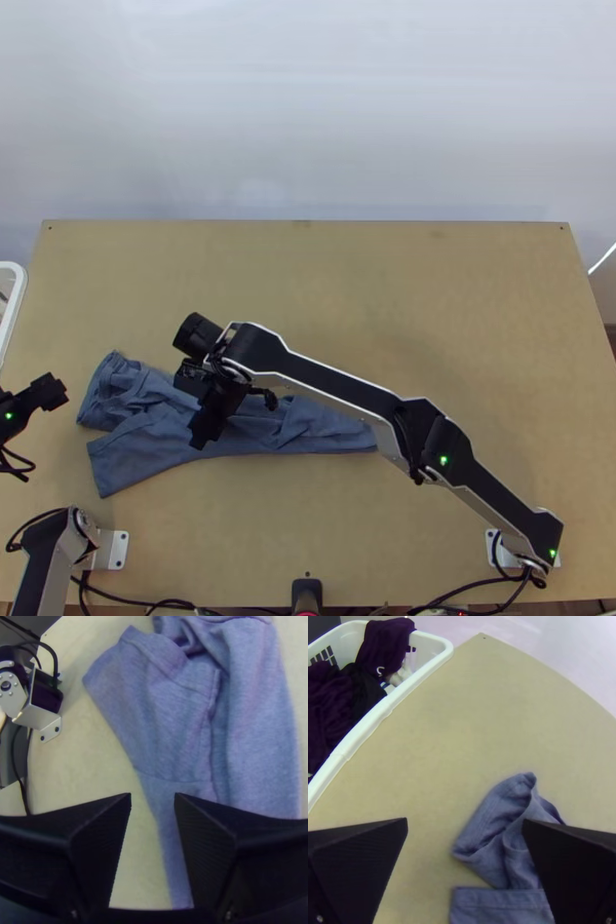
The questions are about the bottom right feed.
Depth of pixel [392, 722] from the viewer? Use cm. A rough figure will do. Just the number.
27
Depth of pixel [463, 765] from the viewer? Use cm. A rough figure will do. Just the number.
27
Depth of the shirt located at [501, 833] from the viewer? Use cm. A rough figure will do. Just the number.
22
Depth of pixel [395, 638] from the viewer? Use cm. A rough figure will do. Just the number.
38
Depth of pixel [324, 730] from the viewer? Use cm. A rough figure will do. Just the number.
34
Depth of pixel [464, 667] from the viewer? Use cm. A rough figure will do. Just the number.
35
